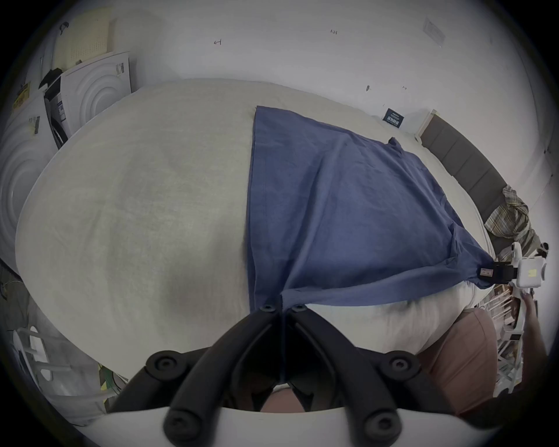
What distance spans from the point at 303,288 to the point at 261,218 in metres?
0.091

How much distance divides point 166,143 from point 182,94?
378 mm

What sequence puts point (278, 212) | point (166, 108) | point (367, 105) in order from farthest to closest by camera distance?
1. point (367, 105)
2. point (166, 108)
3. point (278, 212)

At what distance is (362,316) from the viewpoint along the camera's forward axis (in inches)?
6.13

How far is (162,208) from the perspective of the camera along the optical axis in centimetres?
16.9

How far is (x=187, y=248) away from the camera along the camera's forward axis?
0.153 meters

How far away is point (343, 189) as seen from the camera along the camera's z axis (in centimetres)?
24.4

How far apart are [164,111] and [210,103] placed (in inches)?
5.23

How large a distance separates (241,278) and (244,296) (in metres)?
0.018

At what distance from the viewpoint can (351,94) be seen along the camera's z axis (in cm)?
81.6

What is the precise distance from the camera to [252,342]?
0.061 meters

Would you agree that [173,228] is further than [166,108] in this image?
No

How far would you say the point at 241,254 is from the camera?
0.540 feet

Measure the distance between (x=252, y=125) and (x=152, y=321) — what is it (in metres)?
0.368

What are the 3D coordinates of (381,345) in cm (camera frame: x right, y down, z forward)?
(12.3, 14.6, 13.9)

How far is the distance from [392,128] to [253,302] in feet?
4.121

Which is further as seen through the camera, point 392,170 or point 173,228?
point 392,170

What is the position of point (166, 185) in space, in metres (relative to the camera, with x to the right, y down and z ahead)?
(-0.153, -0.052, 0.188)

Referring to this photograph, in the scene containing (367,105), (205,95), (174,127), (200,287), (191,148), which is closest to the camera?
(200,287)

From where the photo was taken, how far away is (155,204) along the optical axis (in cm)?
16.9

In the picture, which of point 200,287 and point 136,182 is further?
point 136,182

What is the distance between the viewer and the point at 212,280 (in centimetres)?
14.4

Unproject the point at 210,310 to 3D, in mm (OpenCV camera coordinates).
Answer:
(-63, 79, 129)
